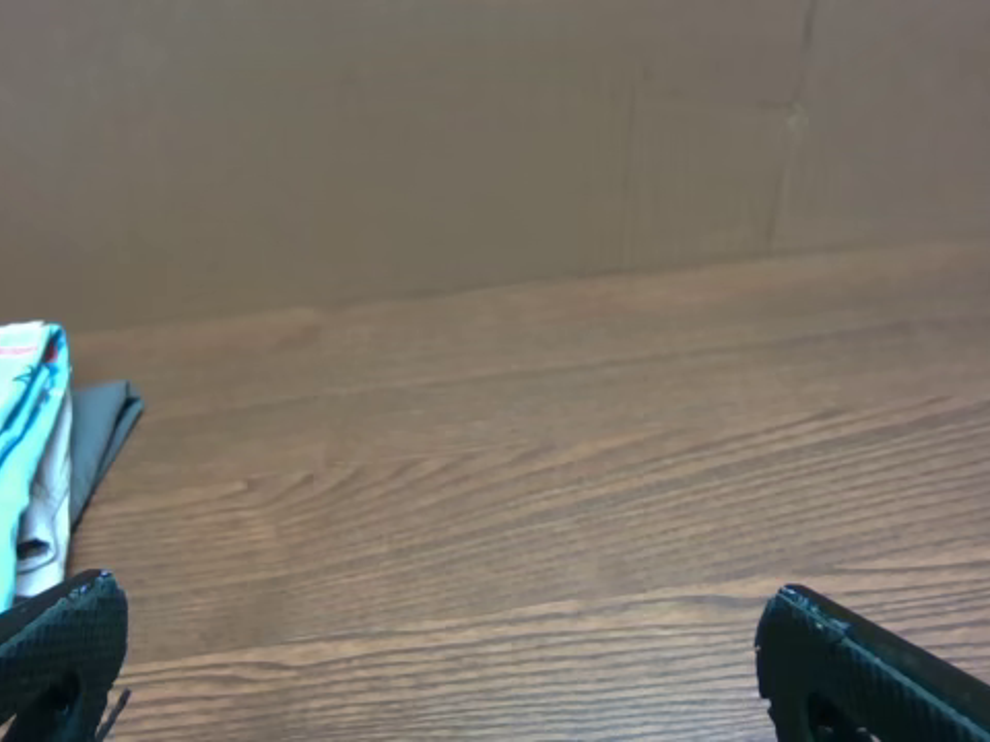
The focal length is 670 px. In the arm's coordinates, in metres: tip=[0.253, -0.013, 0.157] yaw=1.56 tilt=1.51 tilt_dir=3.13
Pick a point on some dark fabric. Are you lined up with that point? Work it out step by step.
Dark fabric: at (108, 402)
Going straight down, the gripper lands: below the image
Gap right in the image ~ -0.233 m
Gap up in the image ~ 0.305 m
Image right, in the arm's axes = (cos(yaw), sin(yaw)) = (cos(1.56), sin(1.56)) = (0.011, 1.000)
Image up, in the arm's axes = (-sin(yaw), cos(yaw)) = (-1.000, 0.011)
Move = gap right * image right + gap up * image up = -0.233 * (0.011, 1.000) + 0.305 * (-1.000, 0.011) = (-0.308, -0.230) m
Target = tip + move = (0.253, -0.013) + (-0.308, -0.230) = (-0.055, -0.243) m
Distance to move = sqrt((-0.308)**2 + (-0.230)**2) = 0.384 m
Lined up (within 0.02 m)? 0.384 >= 0.02, so no
